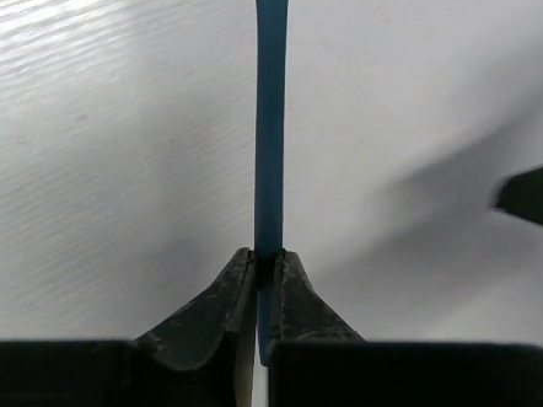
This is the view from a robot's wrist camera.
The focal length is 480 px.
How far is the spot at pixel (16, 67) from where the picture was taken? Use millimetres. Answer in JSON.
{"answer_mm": 185}

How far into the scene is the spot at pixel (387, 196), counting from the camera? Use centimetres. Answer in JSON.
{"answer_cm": 26.0}

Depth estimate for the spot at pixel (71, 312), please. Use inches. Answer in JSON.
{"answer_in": 8.4}

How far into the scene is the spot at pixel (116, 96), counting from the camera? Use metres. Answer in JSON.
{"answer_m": 0.200}

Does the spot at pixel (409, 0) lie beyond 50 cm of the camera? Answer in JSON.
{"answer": false}

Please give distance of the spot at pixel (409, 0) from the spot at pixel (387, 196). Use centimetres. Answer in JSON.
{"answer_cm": 9.9}

